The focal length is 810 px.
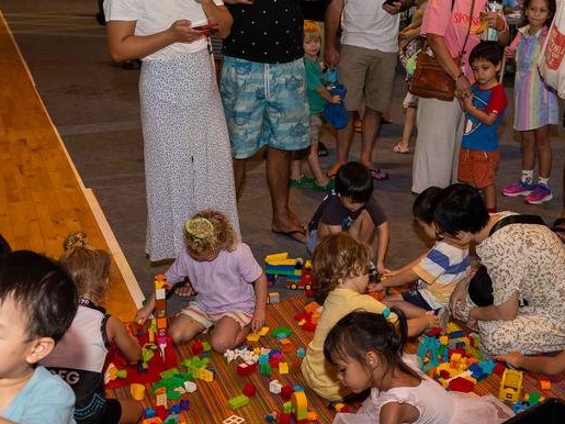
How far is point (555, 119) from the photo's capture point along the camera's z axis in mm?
5864

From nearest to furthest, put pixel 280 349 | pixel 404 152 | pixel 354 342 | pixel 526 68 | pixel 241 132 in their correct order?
pixel 354 342
pixel 280 349
pixel 241 132
pixel 526 68
pixel 404 152

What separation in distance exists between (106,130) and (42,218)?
267 centimetres

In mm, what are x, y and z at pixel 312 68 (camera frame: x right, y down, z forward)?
(238, -1141, 6380)

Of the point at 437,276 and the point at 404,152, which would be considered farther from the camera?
the point at 404,152

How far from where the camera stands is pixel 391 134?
798 cm

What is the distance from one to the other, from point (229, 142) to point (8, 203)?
1959 mm

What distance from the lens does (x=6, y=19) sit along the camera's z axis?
1655 cm

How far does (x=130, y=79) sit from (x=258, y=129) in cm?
616

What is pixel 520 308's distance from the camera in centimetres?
385

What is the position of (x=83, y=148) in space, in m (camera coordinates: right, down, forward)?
(-1.76, -0.56, 7.21)

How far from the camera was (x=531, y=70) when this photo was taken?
19.6ft

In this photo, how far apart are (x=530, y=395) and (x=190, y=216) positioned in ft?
6.22

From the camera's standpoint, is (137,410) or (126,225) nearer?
(137,410)

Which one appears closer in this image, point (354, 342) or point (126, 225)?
point (354, 342)

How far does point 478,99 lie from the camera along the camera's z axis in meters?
5.51

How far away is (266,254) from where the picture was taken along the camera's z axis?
4.97 m

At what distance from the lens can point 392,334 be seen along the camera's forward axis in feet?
8.91

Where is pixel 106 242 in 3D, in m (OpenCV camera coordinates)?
(-1.09, 0.19, 5.09)

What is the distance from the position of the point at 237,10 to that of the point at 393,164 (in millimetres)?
2612

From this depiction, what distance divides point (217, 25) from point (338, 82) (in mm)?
2112

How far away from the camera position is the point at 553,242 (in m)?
3.64

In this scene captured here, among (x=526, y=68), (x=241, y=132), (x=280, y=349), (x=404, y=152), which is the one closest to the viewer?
(x=280, y=349)
